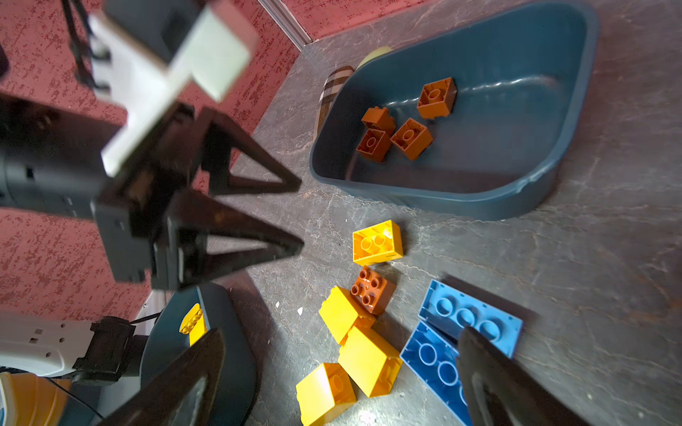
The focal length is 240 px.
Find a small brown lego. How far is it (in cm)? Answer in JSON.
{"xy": [373, 289], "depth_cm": 22.7}
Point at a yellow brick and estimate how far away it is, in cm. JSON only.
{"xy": [342, 312], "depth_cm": 22.5}
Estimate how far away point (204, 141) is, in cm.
16.3
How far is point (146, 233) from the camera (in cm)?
12.2
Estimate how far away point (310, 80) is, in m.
0.57
